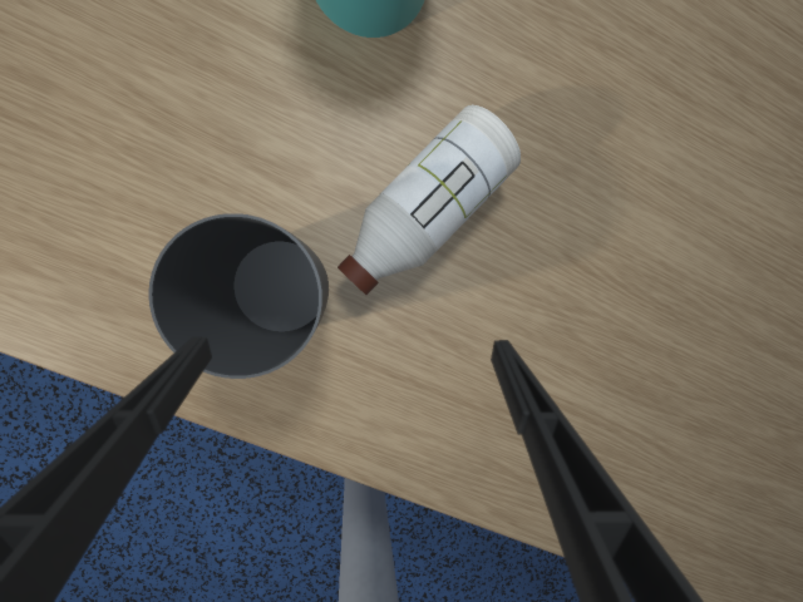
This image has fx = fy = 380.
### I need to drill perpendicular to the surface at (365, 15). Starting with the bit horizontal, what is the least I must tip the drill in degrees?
about 1 degree

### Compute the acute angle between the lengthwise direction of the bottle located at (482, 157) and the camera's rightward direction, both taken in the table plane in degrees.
about 46 degrees

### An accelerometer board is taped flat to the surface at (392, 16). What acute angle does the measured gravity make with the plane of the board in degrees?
about 2 degrees

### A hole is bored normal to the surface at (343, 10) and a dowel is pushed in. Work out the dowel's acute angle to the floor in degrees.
about 2 degrees

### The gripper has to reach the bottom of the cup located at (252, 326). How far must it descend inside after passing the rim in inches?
about 4.4 inches

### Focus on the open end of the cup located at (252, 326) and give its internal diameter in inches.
about 3.1 inches

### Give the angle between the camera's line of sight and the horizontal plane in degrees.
about 82 degrees

